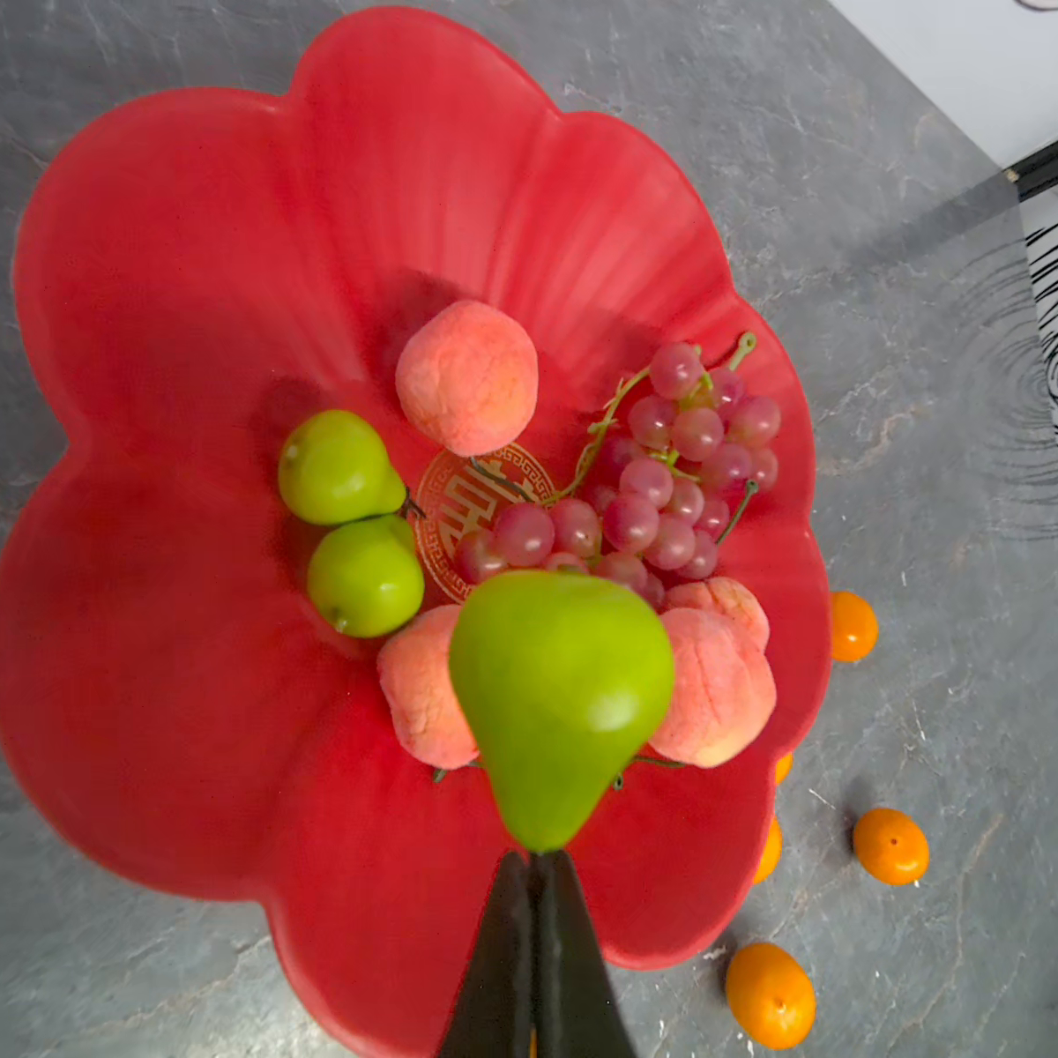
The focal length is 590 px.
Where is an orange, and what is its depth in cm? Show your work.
Position in the image: (768, 989)
Edges: (735, 1016), (807, 976)
Span in pixels = sqrt((807 - 735)**2 + (1016 - 976)**2) = 82 px
True span ~ 3.1 cm
Depth = focal length * true span / span in pixels = 590 * 3.1 / 82 = 22.3 cm
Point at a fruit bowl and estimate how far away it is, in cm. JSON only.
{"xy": [245, 236], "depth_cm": 14.3}
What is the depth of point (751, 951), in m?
0.239
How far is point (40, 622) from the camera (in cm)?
10.2
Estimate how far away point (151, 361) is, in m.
0.126
